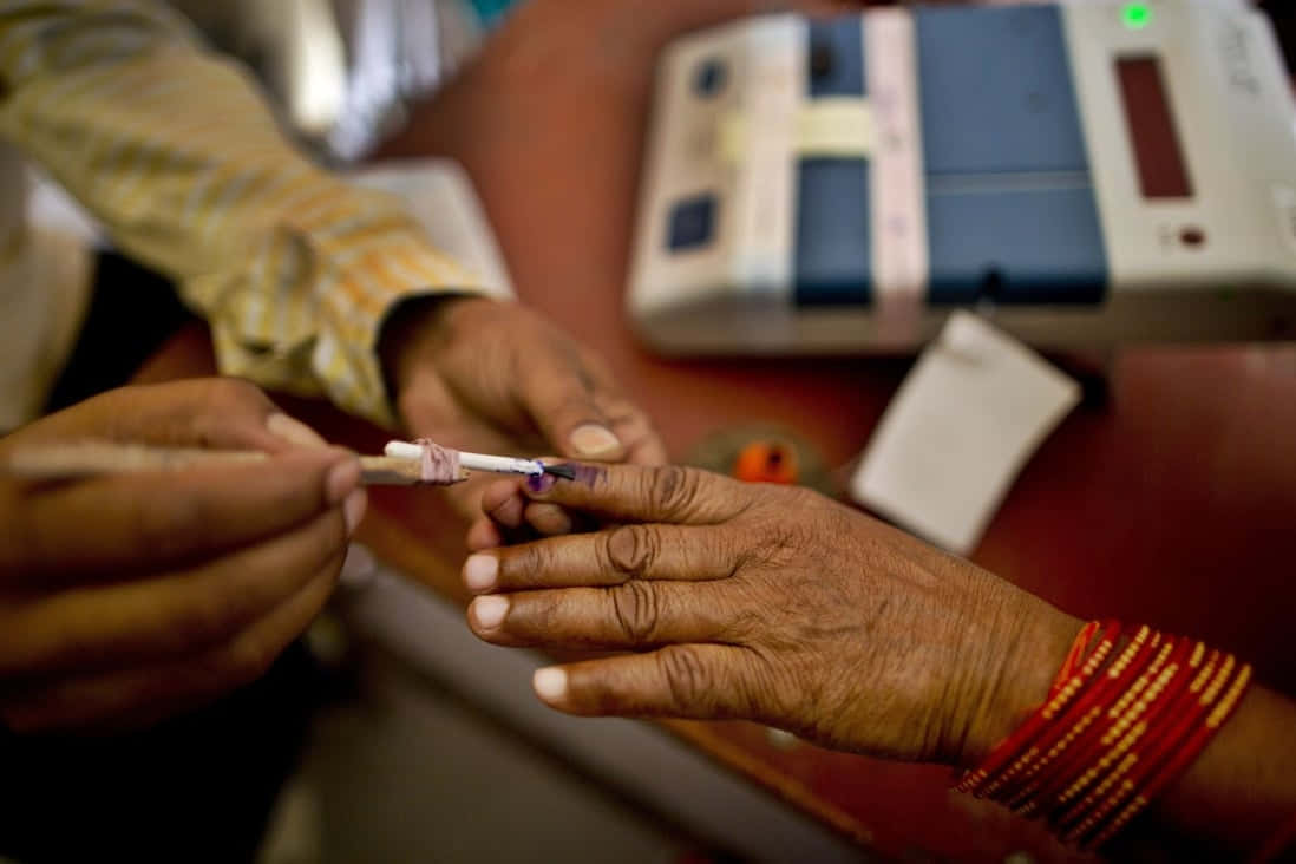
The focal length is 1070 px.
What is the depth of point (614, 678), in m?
0.269
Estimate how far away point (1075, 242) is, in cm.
38.6
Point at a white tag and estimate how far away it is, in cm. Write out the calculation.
Position in the image: (962, 432)
Edges: (897, 522), (1021, 346)
Apparent size = sqrt((1021 - 897)^2 + (522 - 346)^2) = 215 px
Real size: about 8.5 cm
Depth = focal length * real size / apparent size = 1070 * 8.5 / 215 = 42.3 cm
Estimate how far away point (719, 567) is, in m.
0.285
